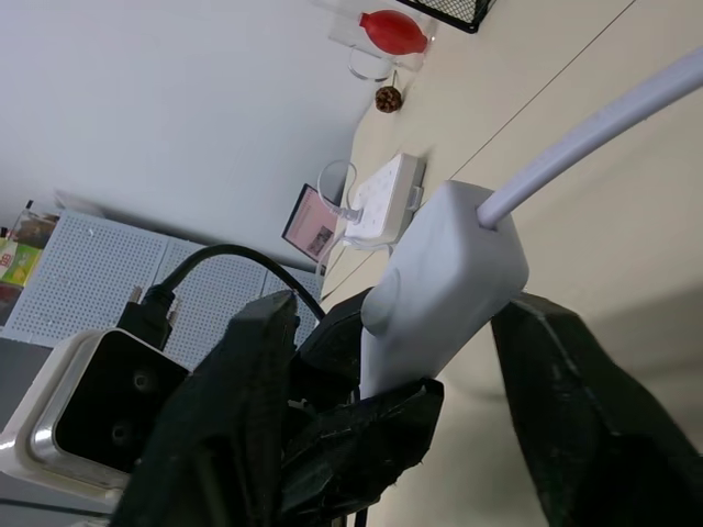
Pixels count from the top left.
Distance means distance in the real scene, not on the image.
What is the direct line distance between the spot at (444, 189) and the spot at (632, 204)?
Approx. 13.9 cm.
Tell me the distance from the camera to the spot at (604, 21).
Approx. 23.3 cm.
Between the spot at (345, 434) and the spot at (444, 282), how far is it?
Approx. 4.7 cm.
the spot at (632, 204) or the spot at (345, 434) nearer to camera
The spot at (345, 434).
